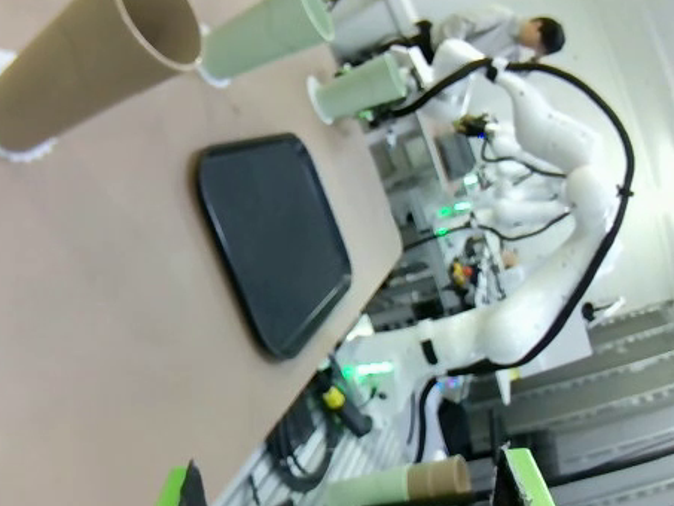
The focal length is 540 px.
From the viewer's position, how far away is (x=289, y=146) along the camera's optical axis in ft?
2.690

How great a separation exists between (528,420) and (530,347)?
371.8 cm

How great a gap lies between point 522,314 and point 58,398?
0.897 meters

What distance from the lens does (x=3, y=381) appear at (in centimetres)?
29.8

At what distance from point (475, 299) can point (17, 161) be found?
2.474m

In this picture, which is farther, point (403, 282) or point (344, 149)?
point (403, 282)

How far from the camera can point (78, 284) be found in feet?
1.262

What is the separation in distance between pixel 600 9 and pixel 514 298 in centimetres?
444.6

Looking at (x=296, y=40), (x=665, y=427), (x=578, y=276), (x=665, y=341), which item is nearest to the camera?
(x=296, y=40)

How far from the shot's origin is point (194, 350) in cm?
49.2

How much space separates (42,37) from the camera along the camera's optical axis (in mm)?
292

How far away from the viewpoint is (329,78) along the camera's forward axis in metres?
1.132

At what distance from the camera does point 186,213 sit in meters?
0.542

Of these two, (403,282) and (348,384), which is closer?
(348,384)

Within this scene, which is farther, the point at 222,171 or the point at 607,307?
the point at 607,307

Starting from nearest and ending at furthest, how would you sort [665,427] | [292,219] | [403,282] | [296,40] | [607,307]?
[296,40] < [292,219] < [403,282] < [607,307] < [665,427]

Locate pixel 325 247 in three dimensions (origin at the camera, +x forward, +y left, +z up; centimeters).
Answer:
(83.9, 1.8, 0.8)

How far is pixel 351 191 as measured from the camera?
3.430 feet

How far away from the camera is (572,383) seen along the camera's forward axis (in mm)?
4524

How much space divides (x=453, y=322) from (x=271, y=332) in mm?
596

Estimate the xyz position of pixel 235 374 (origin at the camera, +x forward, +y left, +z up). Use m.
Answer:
(0.539, 0.103, -0.123)

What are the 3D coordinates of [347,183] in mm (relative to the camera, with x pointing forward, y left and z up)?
(1032, -20, 132)

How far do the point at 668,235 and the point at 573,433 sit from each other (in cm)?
210.4
